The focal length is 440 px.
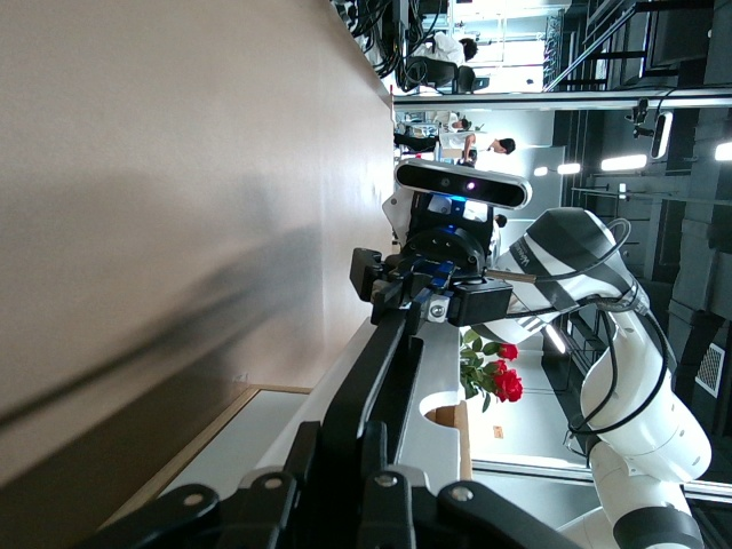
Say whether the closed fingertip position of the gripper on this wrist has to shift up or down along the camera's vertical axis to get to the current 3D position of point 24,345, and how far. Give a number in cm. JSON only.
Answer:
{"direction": "up", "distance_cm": 3.2}

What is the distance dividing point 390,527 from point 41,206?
209 millimetres

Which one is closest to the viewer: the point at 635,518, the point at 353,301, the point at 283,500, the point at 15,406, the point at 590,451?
the point at 283,500

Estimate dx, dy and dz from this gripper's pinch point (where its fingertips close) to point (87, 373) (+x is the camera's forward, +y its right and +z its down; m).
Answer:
(0.069, -0.139, -0.012)

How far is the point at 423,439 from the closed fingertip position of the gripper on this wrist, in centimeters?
4.7

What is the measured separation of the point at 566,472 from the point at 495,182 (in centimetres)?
154.5

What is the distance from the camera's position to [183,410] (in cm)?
32.5

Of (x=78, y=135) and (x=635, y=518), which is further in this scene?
(x=635, y=518)

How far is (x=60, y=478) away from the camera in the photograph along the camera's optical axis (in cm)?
22.0

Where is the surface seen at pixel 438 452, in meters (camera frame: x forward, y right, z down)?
(0.188, 0.029, 0.074)

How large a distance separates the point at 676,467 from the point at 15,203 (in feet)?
2.252

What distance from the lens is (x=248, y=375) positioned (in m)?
0.432

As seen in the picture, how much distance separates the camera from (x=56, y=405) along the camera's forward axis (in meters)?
0.215

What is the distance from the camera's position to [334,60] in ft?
2.220

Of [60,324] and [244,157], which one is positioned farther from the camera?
[244,157]

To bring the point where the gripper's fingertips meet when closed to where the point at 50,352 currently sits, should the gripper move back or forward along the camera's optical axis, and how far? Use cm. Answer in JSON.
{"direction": "forward", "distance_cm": 4.6}

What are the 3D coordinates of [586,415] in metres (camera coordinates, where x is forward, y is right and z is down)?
(0.576, 0.283, 0.178)

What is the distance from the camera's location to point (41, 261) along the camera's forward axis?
203 millimetres

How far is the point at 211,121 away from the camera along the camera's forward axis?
1.120ft

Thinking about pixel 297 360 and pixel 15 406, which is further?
pixel 297 360

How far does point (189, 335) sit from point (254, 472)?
0.223 meters

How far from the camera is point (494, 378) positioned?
3.739 ft

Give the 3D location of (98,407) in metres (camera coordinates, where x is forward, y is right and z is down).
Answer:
(0.242, -0.149, 0.071)

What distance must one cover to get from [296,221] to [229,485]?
0.325 meters

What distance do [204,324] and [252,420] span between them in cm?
9.4

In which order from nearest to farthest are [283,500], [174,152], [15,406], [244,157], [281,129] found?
[283,500] < [15,406] < [174,152] < [244,157] < [281,129]

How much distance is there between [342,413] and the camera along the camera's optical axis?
0.508 feet
